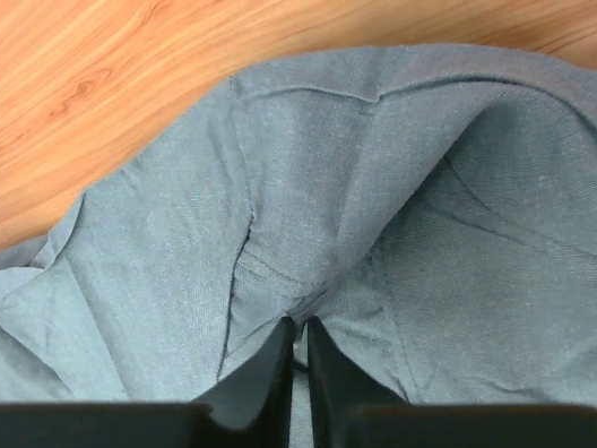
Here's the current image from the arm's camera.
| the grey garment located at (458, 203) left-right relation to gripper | Right |
